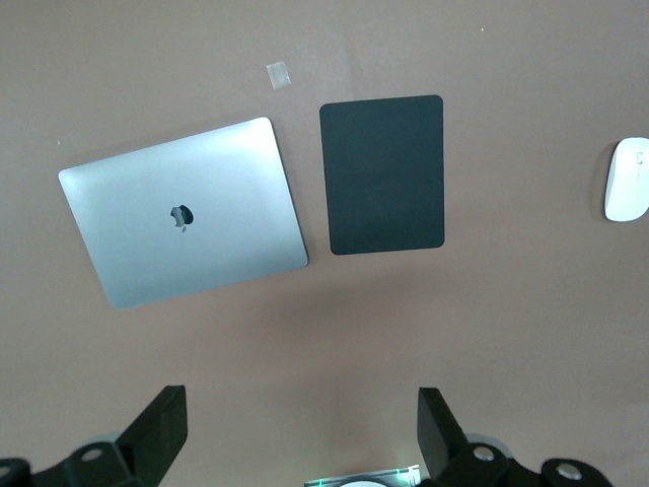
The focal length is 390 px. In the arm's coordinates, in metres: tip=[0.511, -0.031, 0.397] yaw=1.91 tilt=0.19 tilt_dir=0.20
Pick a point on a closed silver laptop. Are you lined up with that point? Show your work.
Closed silver laptop: pixel (184, 211)
Going straight down, the gripper lands at: (327, 214)
Error right in the picture ≈ -0.198 m
Error up in the picture ≈ 0.010 m
Picture right, in the arm's axes = (cos(yaw), sin(yaw)) = (cos(1.91), sin(1.91)) = (-0.333, 0.943)
Picture up, in the arm's axes = (-sin(yaw), cos(yaw)) = (-0.943, -0.333)
Move = error right × picture right + error up × picture up = -0.198 × (-0.333, 0.943) + 0.010 × (-0.943, -0.333) = (0.057, -0.190) m
Target = tip + move = (0.511, -0.031) + (0.057, -0.190) = (0.568, -0.221) m
Distance to move = √(0.057² + (-0.190)²) = 0.198 m
Lined up (within 0.02 m)? 0.198 ≥ 0.02, so no
